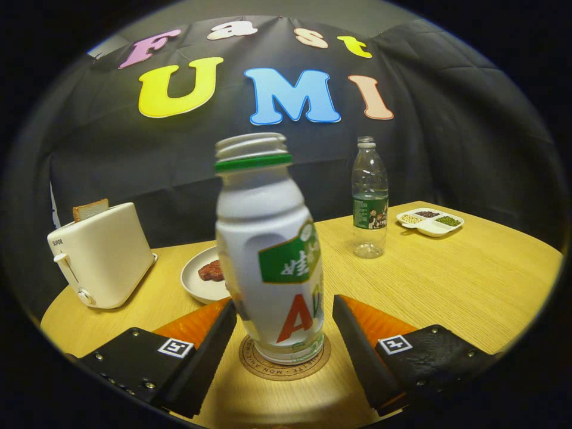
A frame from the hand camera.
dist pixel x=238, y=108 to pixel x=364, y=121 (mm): 485
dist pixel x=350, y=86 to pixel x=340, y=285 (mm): 834
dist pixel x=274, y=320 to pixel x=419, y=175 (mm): 991
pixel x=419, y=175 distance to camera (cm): 76.3
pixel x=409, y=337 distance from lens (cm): 6.0
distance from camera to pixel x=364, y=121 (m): 0.637
